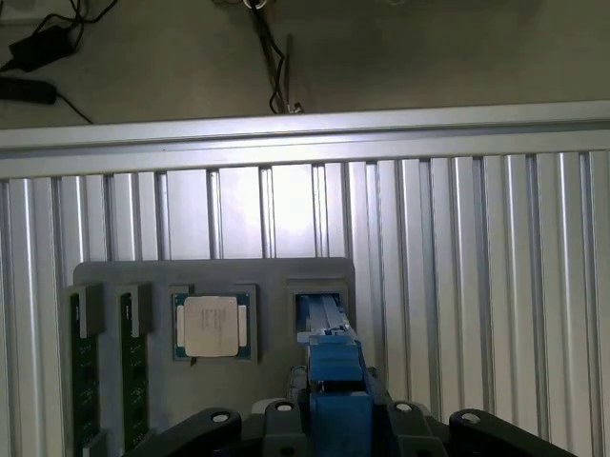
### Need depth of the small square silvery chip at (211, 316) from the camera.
25.7 centimetres.

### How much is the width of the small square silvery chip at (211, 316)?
3.7 centimetres.

